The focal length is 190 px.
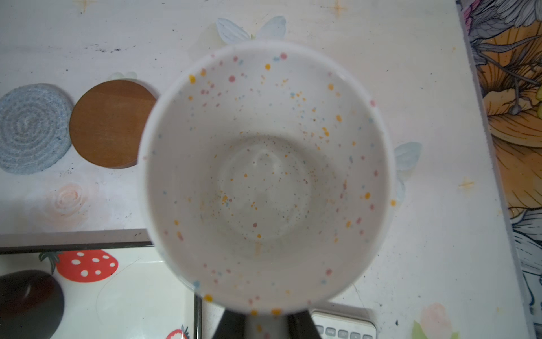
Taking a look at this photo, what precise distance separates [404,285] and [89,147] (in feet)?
1.381

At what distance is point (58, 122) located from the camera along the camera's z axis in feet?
0.786

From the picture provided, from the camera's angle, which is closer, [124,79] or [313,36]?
[124,79]

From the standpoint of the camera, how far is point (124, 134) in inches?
9.32

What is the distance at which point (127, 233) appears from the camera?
9.00 inches

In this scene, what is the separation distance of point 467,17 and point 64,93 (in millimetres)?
691

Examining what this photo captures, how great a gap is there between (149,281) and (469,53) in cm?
54.8

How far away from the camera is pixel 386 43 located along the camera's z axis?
293mm

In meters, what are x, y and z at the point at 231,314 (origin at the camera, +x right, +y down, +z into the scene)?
(-0.011, 0.042, 0.063)

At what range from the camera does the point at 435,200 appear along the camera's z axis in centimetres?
25.7

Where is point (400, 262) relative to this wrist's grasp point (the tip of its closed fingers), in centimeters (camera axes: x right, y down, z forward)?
(17.4, 4.8, 14.7)

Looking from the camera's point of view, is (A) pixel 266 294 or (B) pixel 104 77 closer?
(A) pixel 266 294

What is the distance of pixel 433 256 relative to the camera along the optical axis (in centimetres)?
24.5

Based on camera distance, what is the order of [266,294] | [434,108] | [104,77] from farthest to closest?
[434,108] → [104,77] → [266,294]

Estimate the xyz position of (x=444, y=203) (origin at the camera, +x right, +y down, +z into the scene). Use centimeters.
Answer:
(24.3, 3.1, 25.7)

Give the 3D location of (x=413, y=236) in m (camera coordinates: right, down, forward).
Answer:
(0.194, 0.069, 0.248)

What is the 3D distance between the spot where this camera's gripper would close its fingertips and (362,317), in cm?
20.6

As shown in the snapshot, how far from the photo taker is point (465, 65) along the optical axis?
294mm

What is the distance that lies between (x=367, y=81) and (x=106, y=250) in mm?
397

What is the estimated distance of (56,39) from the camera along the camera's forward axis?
0.265m

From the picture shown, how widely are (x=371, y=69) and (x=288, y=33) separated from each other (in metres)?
0.136

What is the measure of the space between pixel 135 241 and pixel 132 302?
0.063 meters

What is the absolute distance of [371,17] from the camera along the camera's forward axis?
300 mm

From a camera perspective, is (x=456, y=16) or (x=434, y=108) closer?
(x=434, y=108)

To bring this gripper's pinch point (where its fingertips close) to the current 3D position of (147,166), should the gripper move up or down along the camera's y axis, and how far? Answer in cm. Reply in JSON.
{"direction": "up", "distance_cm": 5.4}

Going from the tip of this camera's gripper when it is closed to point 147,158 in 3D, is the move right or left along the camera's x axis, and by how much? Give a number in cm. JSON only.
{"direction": "left", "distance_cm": 3.9}

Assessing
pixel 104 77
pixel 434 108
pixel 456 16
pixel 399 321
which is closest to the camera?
pixel 399 321
